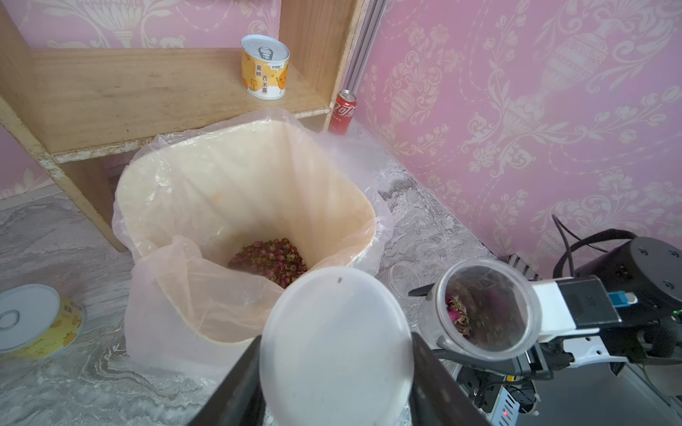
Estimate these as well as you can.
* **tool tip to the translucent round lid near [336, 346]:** 0.6 inches.
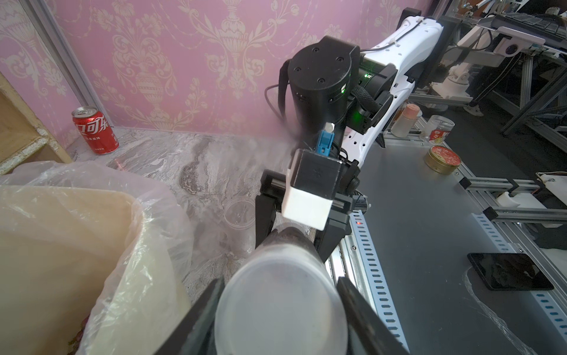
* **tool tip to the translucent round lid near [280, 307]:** 0.5 inches.
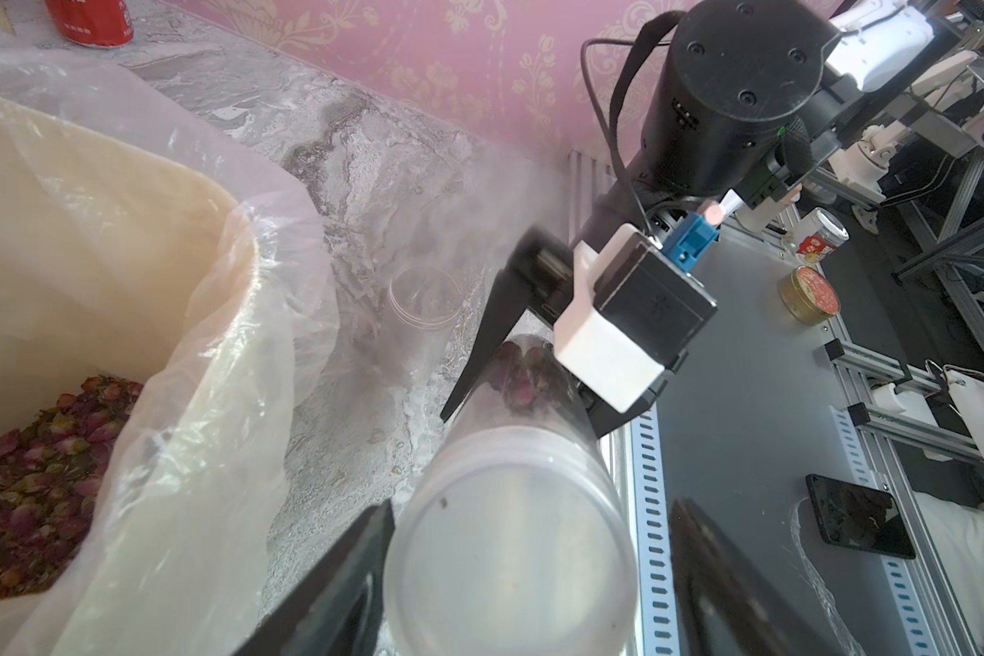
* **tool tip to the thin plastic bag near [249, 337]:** 4.5 inches.
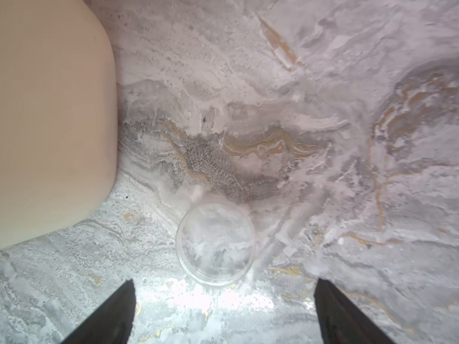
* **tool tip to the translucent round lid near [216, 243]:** 3.4 inches.
